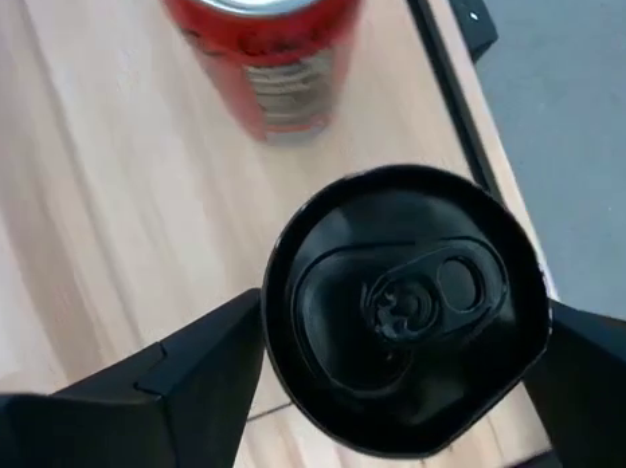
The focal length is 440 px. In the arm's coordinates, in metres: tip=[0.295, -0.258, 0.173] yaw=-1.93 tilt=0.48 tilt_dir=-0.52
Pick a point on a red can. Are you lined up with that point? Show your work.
Red can: at (267, 32)
Where the gripper would land: (391, 303)
Error right in the image ≈ -0.033 m
Error up in the image ≈ 0.074 m
Image right, in the arm's axes = (cos(yaw), sin(yaw)) = (cos(-1.93), sin(-1.93)) = (-0.352, -0.936)
Image up, in the arm's axes = (-sin(yaw), cos(yaw)) = (0.936, -0.352)
Move = error right * image right + error up * image up = -0.033 * (-0.352, -0.936) + 0.074 * (0.936, -0.352) = (0.081, 0.005) m
New position = tip + move = (0.295, -0.258) + (0.081, 0.005) = (0.376, -0.253) m
Distance to move = sqrt(0.081^2 + 0.005^2) = 0.081 m
Lined up (within 0.02 m)? 0.081 >= 0.02, so no
